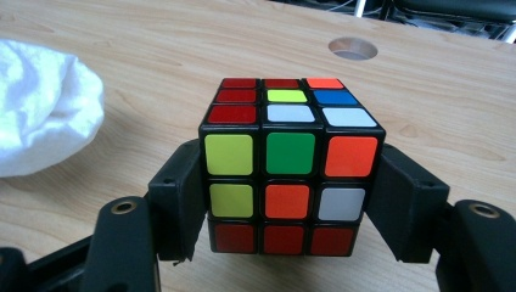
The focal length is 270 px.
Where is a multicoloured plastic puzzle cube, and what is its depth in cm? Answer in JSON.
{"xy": [292, 136], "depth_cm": 7.7}
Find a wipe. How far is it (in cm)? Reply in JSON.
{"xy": [50, 88], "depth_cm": 12.0}
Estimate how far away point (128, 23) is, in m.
0.317
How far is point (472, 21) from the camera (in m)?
0.822
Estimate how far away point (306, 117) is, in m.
0.081
